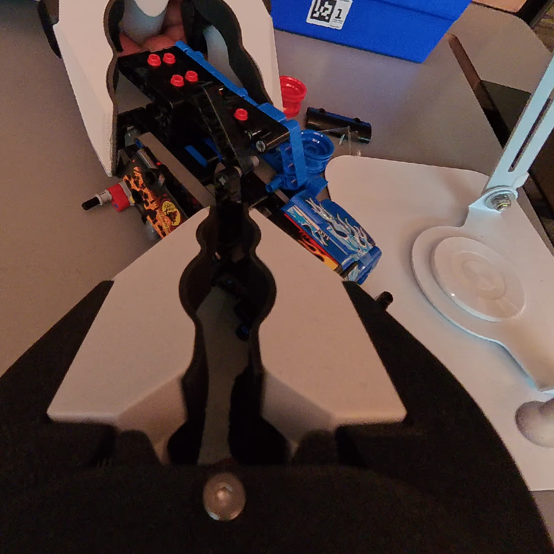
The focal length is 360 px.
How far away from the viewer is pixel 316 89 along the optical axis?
1.125ft

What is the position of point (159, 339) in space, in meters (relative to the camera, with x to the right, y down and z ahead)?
(-0.026, 0.013, 0.076)

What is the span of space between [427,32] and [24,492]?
50.1 centimetres

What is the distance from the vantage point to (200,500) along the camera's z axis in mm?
51

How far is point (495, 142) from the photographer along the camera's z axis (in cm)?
38.1

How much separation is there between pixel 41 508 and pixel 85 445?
0.011 m

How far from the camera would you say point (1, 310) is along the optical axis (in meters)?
0.159

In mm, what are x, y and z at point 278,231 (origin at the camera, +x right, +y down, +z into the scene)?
(-1, -15, 116)

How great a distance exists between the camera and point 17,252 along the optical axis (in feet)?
0.573

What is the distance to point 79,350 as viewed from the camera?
7.1 centimetres

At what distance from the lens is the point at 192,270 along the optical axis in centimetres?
9.7

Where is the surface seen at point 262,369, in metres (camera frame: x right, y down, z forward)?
(-0.004, 0.018, 0.074)

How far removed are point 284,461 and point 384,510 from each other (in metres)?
0.127

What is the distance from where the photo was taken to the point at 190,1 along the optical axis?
0.173m

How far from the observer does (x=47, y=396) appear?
0.062 meters
